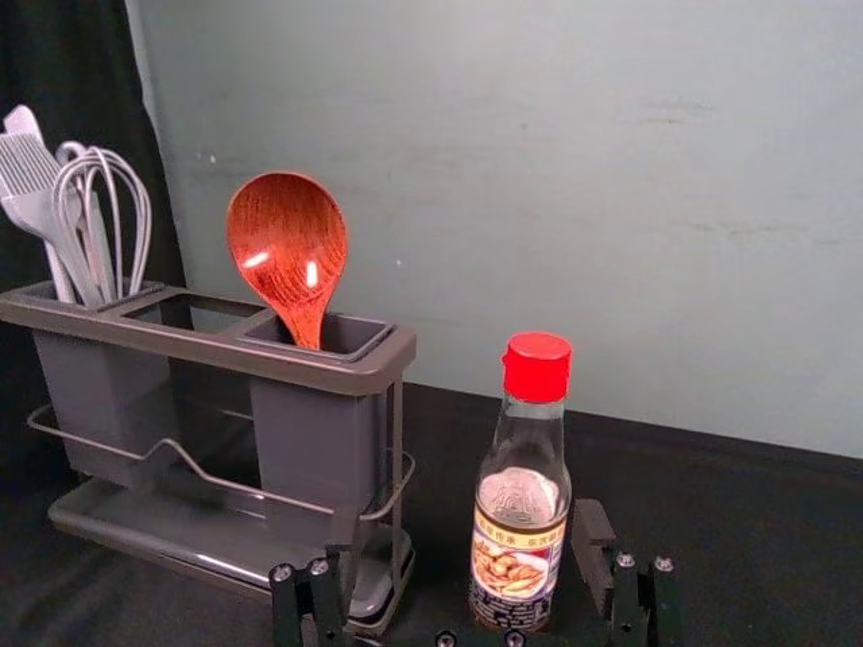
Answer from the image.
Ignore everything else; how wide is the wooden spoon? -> About 5.7 cm
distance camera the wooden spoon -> About 27.9 cm
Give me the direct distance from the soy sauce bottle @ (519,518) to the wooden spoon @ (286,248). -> About 17.8 cm
